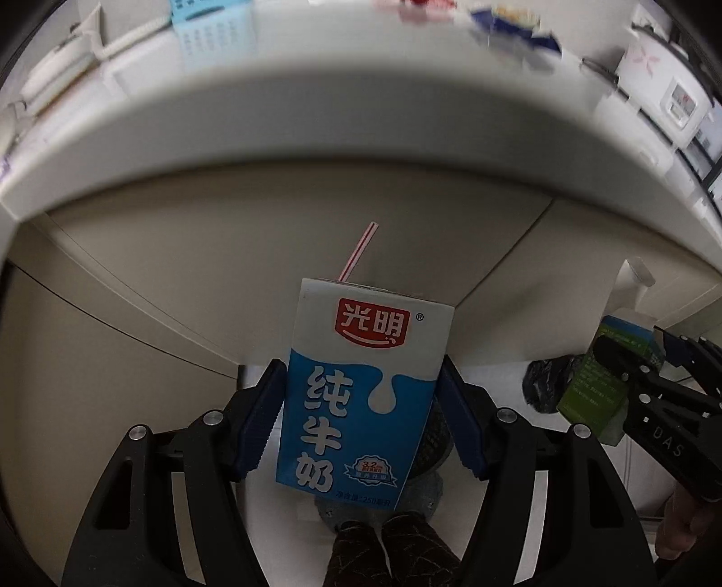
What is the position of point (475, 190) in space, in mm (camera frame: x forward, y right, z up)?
(127, 60, 55)

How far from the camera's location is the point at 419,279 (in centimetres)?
23.1

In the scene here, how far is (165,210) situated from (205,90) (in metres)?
0.10

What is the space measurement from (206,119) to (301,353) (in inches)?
3.84

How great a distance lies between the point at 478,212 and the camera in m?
0.14

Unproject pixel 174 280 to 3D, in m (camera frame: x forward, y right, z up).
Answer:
(0.225, -0.177, 0.016)

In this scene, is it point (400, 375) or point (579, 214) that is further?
point (579, 214)

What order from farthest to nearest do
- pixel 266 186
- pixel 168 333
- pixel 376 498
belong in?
pixel 168 333
pixel 266 186
pixel 376 498

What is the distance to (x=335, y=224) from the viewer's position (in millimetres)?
158

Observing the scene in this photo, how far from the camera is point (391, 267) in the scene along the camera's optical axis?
8.30 inches

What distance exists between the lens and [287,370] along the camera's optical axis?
10.8 cm

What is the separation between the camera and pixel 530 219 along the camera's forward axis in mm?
145

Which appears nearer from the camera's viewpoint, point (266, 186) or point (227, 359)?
point (266, 186)

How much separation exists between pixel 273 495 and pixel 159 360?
1.948ft

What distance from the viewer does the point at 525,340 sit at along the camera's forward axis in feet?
1.52

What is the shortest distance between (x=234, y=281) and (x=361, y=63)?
208mm

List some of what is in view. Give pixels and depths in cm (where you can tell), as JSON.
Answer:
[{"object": "pink straw", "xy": [358, 251]}, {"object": "white counter", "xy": [361, 118], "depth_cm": 7.9}, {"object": "white phone", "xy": [59, 67]}, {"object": "light blue basket", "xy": [203, 4]}]

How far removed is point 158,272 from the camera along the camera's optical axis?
0.21 m
